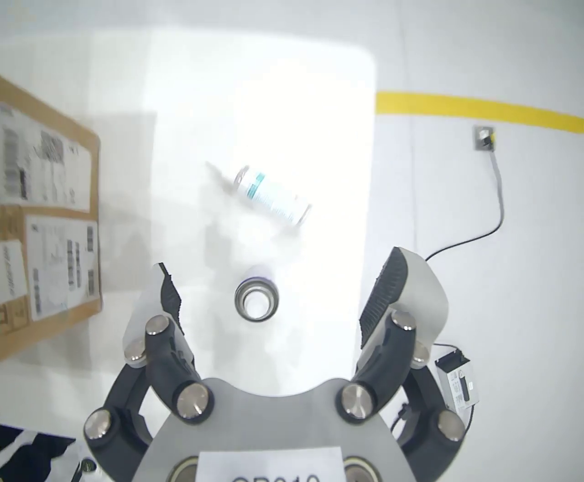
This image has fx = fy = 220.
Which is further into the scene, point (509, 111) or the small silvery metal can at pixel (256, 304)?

Probably point (509, 111).

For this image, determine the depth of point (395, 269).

The camera is 3.7in from point (395, 269).

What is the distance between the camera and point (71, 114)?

Estimated at 10.5in.

